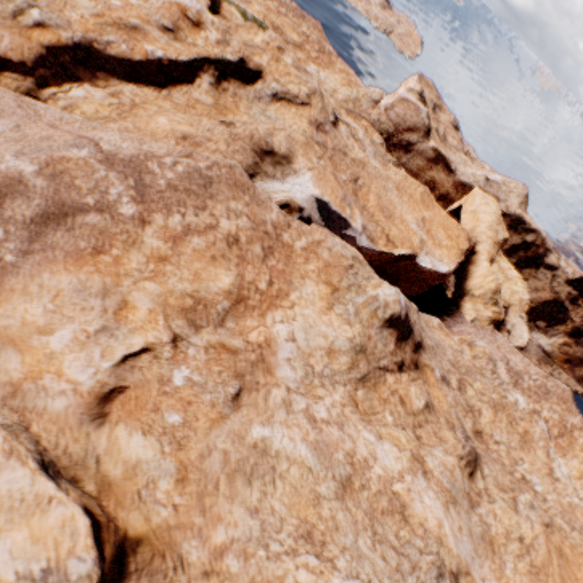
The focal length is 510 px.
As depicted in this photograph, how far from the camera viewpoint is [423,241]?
1718 inches

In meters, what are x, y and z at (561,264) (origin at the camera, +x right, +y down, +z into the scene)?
(35.31, -3.55, 63.21)

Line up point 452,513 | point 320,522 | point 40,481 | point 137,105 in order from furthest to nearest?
point 137,105 → point 452,513 → point 320,522 → point 40,481

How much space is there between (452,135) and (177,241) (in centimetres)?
6172

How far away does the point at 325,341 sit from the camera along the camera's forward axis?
25192 millimetres

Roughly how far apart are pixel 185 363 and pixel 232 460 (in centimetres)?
413

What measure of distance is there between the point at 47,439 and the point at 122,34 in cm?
2575

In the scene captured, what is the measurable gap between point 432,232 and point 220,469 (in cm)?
3369

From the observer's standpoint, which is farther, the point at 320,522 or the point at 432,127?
the point at 432,127

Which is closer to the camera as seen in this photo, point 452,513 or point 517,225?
point 452,513

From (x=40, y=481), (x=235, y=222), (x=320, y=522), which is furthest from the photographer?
(x=235, y=222)

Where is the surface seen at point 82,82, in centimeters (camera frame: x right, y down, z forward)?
(-1117, -1137, 3053)

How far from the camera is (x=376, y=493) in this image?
20347mm

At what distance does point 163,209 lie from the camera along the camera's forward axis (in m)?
23.1

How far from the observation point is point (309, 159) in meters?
33.8

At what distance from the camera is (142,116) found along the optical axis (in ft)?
100

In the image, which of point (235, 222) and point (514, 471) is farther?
point (514, 471)

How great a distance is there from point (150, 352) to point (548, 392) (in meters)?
35.4

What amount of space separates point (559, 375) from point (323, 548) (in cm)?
5843

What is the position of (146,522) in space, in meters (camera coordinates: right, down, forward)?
(-4.15, 6.84, 15.51)

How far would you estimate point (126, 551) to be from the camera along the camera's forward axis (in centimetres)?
1489

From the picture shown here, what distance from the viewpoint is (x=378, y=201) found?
141 feet

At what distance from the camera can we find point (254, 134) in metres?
31.2
